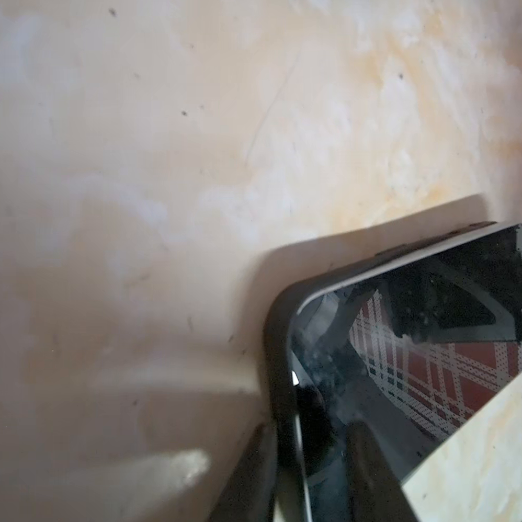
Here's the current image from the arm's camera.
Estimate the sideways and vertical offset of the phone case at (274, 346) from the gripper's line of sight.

Left by 0.008 metres and up by 0.023 metres.

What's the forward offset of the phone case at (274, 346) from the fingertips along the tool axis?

0.011 metres.

